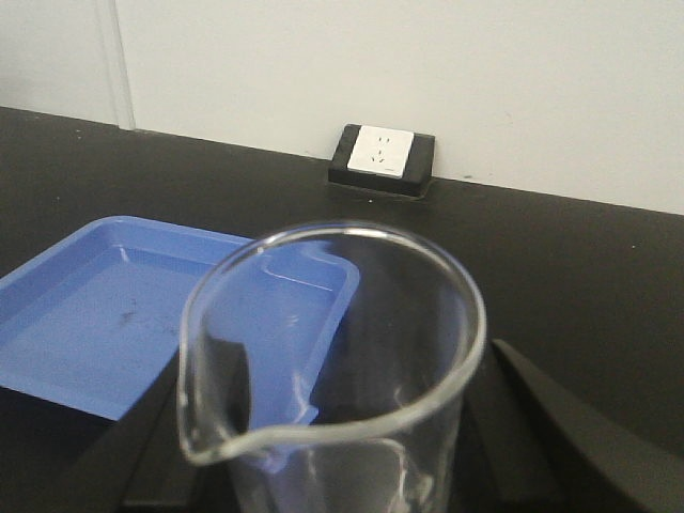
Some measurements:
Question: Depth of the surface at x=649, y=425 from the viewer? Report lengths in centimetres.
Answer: I'd estimate 42.0 centimetres.

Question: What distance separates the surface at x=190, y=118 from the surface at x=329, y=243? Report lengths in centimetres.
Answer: Approximately 89.9 centimetres.

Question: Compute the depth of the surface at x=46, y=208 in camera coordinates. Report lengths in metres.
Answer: The surface at x=46, y=208 sits about 0.702 metres away.

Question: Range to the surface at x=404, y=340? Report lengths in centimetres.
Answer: Maybe 12.3 centimetres.

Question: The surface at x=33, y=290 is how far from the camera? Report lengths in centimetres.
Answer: I'd estimate 52.6 centimetres.

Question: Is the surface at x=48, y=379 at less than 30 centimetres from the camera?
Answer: No

